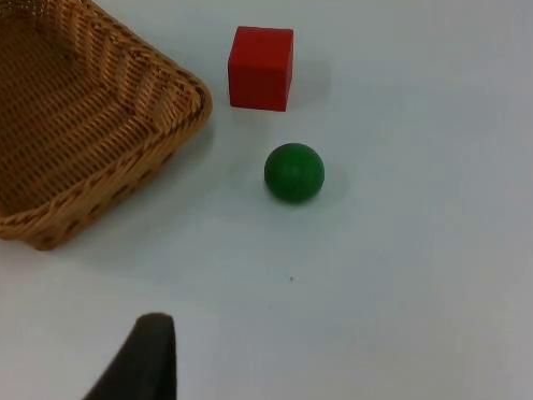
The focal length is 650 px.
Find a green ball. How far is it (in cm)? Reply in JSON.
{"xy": [296, 172], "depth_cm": 45.5}
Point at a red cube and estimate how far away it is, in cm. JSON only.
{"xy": [260, 67], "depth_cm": 50.7}
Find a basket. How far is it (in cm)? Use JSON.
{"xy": [188, 116], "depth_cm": 46.2}
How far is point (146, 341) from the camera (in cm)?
10.2
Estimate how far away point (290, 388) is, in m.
0.391
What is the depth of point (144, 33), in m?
0.623
